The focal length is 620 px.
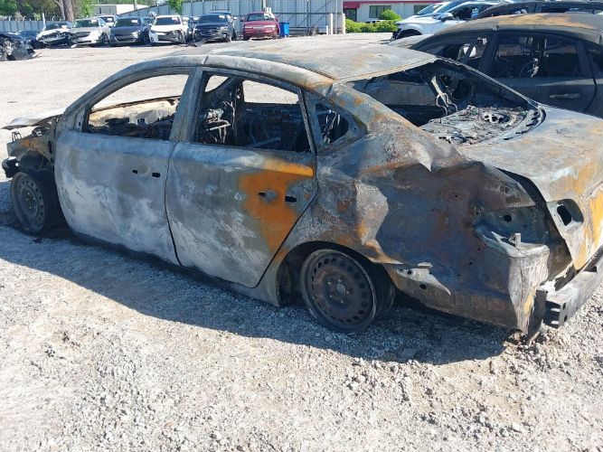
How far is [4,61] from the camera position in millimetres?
23279

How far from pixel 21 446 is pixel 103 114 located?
3.29 m

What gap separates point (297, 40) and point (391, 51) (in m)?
0.84

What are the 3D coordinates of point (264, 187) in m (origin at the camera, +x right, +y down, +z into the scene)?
(-0.22, -0.23, 3.66)

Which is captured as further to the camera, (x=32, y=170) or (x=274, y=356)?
(x=32, y=170)

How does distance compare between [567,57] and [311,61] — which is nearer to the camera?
[311,61]

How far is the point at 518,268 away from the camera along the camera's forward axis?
300 centimetres

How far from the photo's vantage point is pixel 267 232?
3718 millimetres

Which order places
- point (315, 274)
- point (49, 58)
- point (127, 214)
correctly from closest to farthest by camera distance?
point (315, 274) → point (127, 214) → point (49, 58)

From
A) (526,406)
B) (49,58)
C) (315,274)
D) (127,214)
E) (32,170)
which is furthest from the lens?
(49,58)

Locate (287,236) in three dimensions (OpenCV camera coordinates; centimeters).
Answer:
(-8, 6, 364)

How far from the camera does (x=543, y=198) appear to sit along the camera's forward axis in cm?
299

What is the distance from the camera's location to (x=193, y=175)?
13.0 ft

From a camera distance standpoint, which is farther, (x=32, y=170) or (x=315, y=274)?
(x=32, y=170)

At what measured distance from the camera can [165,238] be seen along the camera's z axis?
4.30m

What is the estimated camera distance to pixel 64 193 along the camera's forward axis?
4973 millimetres

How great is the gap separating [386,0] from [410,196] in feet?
182

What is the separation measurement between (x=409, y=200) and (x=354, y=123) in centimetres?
55

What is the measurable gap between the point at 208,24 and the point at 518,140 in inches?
1083

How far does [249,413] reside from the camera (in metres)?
3.11

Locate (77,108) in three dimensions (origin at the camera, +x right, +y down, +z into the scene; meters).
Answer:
(-1.73, -0.91, 4.83)

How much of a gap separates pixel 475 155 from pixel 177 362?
2003 millimetres

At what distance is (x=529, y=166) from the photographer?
3.09 meters
